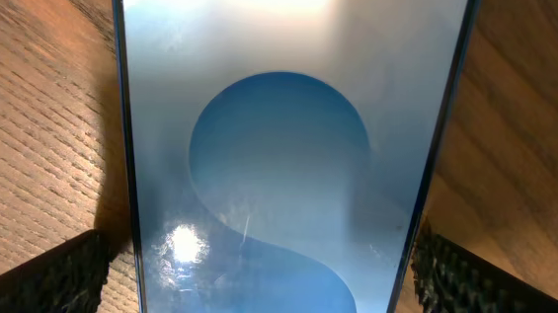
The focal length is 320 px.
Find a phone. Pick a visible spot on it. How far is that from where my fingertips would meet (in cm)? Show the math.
Where the fingertips would meet: at (260, 249), depth ≈ 9.5 cm
Phone: at (291, 54), depth ≈ 7.3 cm
Ahead = object depth - fingertip depth = 7.3 - 9.5 = -2.2 cm
Right of the fingertips ≈ 0.7 cm
Down from the fingertips ≈ -5.2 cm
Distance = sqrt(ahead^2 + right^2 + down^2) = sqrt((-2.2)^2 + 0.7^2 + (-5.2)^2) = 5.7 cm
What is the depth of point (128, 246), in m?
0.10
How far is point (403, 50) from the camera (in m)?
0.07
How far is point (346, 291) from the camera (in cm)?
9.9
